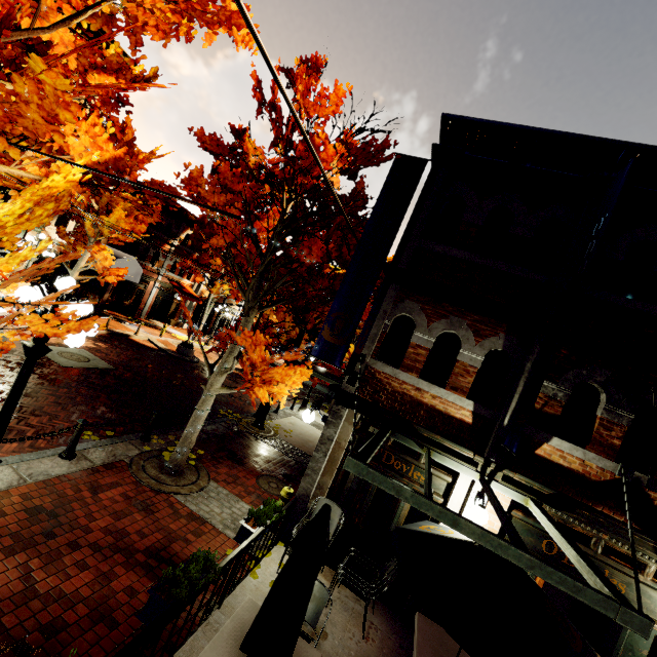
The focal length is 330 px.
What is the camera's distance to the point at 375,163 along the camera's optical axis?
22.5 feet

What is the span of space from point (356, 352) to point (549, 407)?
3668 millimetres

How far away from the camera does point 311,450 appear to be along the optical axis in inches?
519

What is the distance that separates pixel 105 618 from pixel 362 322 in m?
17.9

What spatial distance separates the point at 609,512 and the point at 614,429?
54.6 inches

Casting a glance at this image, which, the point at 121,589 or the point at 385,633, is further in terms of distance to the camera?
the point at 385,633

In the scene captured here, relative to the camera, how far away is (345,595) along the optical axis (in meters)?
6.24

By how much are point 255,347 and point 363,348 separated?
2.28m

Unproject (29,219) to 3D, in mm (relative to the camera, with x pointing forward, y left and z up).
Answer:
(3750, 3416, 1248)

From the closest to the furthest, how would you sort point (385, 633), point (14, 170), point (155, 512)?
point (14, 170) → point (385, 633) → point (155, 512)

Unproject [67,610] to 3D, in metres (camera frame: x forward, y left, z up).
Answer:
(4.10, 3.26, -3.52)

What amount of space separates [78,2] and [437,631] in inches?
367

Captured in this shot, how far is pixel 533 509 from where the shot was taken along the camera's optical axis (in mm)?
5414

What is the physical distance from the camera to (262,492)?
863 cm

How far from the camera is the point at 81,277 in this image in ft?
54.4

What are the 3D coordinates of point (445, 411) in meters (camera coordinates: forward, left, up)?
(6.53, -2.32, -1.64)

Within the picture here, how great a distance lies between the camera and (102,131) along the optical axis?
452 centimetres

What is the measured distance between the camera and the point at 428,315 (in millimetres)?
6902

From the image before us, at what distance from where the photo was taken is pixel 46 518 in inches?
205

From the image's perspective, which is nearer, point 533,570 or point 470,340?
point 533,570

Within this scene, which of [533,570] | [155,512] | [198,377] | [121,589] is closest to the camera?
[533,570]

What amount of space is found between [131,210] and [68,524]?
15.3 metres

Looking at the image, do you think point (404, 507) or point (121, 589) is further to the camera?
point (404, 507)
